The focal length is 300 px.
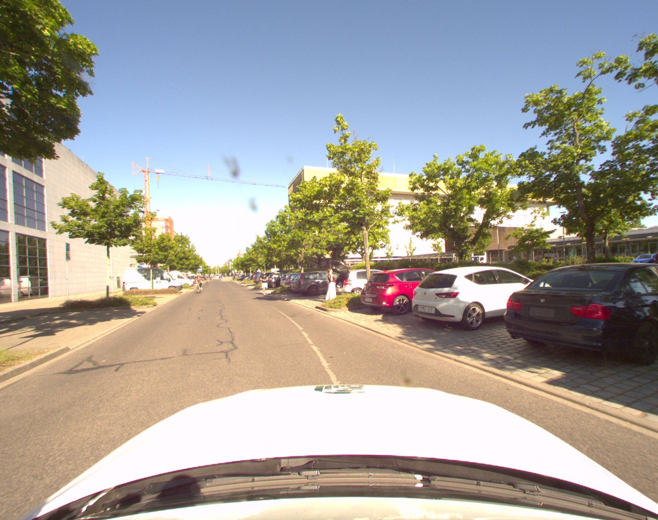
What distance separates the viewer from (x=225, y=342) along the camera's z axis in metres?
7.05

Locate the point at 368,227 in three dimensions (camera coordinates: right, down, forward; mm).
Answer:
(1754, -1382, 13385)

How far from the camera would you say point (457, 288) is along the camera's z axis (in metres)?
7.09

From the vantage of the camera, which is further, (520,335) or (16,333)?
(16,333)

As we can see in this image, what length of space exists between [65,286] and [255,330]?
33389 millimetres

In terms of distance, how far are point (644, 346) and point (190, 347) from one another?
805 centimetres

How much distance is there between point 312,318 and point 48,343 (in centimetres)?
723

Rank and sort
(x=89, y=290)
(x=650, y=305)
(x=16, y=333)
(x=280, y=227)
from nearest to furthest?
(x=650, y=305)
(x=16, y=333)
(x=280, y=227)
(x=89, y=290)

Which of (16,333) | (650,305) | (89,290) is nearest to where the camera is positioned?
(650,305)

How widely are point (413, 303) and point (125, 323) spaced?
34.6ft

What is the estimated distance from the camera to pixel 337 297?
12675 millimetres

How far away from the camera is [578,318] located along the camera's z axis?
4274 millimetres

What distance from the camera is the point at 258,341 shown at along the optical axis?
704 cm

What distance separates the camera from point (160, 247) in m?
29.0

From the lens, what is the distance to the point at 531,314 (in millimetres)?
4901

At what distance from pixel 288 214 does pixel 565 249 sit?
167ft

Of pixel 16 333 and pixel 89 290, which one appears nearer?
pixel 16 333

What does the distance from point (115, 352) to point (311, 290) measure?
41.4 feet

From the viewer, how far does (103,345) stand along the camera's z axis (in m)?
7.55

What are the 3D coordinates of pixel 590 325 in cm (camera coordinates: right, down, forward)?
(363, 90, 411)

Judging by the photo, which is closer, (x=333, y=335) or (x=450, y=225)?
(x=333, y=335)

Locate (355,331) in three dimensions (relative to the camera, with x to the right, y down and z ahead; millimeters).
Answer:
(710, 1864, 7926)

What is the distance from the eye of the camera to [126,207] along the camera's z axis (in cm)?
1748
